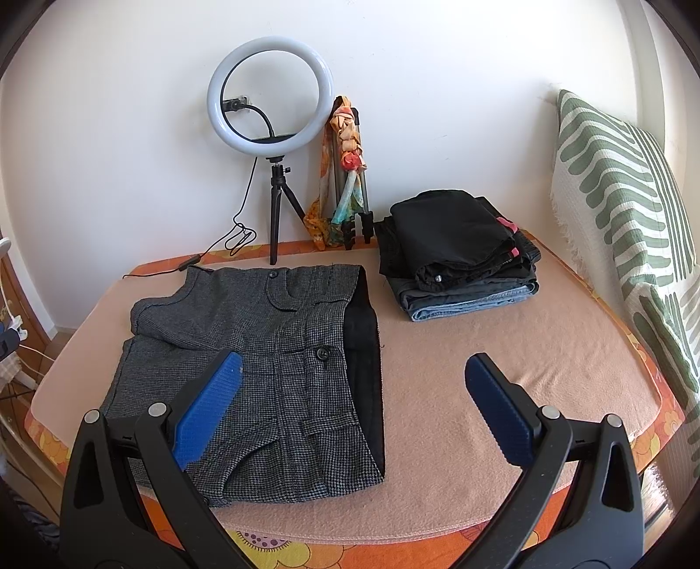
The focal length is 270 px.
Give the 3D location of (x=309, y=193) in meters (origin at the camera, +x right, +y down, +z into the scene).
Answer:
(-0.092, -0.194, 0.576)

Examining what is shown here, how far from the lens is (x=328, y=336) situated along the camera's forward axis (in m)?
0.321

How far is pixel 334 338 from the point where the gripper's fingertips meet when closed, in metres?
0.193

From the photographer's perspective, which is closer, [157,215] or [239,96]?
[239,96]

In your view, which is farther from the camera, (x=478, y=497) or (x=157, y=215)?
(x=157, y=215)

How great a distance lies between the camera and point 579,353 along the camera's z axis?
0.883 ft

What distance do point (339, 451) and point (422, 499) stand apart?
0.287 ft

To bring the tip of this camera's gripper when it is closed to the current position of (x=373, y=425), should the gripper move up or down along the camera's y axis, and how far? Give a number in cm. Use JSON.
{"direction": "down", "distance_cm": 10.3}

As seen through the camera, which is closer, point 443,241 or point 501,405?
point 501,405

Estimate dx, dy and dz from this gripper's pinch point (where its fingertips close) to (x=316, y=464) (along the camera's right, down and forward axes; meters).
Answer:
(-0.030, 0.121, 0.064)

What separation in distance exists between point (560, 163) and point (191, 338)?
0.829 meters

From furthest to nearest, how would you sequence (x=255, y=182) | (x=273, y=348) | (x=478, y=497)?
(x=255, y=182)
(x=273, y=348)
(x=478, y=497)

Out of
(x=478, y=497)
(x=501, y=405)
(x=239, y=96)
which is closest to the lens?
(x=501, y=405)

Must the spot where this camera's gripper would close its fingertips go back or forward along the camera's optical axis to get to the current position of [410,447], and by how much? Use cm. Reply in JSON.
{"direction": "forward", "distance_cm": 8.8}

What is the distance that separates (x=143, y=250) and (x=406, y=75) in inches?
31.87

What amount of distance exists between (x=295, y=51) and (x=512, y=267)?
482 mm

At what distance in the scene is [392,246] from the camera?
47.3 centimetres

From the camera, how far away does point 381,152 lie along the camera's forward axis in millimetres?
528

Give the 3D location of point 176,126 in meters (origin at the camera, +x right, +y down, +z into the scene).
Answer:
(-0.401, -0.357, 0.455)

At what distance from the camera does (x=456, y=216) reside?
42.4 cm

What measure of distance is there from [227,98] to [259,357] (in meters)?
0.476

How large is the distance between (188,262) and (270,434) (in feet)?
1.735

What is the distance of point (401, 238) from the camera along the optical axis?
1.353 feet

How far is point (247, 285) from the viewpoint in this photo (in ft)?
1.430

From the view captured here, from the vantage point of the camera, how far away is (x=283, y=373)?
27.8 centimetres

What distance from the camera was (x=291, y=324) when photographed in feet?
1.161

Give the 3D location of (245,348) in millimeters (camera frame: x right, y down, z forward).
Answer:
(-130, 83, 312)
